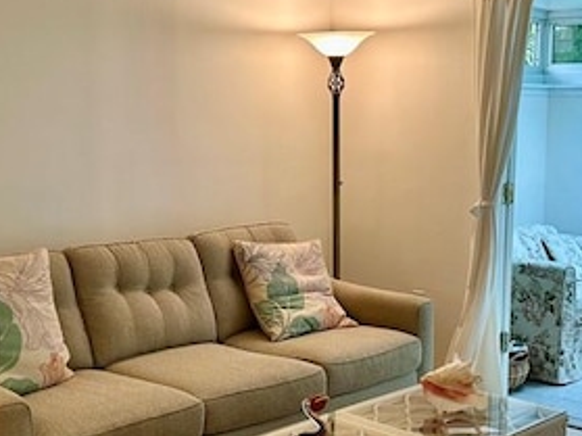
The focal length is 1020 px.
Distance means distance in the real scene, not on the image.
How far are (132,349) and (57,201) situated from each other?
2.24 feet

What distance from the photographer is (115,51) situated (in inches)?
168

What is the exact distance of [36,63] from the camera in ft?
13.1

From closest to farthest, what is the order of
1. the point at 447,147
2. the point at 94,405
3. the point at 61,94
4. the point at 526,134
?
the point at 94,405
the point at 61,94
the point at 447,147
the point at 526,134

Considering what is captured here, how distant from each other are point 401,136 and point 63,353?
7.35 feet

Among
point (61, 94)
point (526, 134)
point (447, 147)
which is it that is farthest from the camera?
point (526, 134)

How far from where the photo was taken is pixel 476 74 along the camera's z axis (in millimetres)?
4693

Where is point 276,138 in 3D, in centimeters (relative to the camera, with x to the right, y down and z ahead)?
(-7, -40, 506)

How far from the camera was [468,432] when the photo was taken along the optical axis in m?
3.19

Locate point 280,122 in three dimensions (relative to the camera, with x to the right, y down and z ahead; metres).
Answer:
(-0.05, -0.48, 5.08)

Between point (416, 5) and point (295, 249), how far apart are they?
140 cm

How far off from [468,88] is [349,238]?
42.2 inches

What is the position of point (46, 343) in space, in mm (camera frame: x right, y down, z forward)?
(-842, 431, 3517)

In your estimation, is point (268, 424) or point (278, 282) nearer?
point (268, 424)

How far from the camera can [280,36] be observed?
502 centimetres

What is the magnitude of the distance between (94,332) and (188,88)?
1.27 m

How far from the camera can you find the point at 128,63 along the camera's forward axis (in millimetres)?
4310

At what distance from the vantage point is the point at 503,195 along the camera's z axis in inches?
186

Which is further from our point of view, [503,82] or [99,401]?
[503,82]

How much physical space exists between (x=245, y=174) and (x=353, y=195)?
72cm

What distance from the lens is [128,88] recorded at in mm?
4320

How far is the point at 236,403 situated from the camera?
3.56 m
